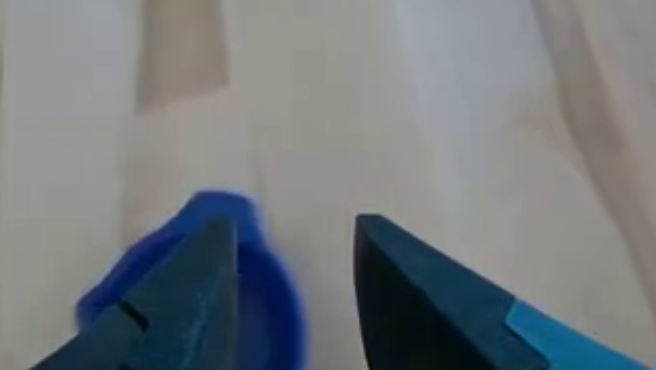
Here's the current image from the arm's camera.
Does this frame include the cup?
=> Yes.
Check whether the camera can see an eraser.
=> No.
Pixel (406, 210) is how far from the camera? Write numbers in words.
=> Seventeen centimetres.
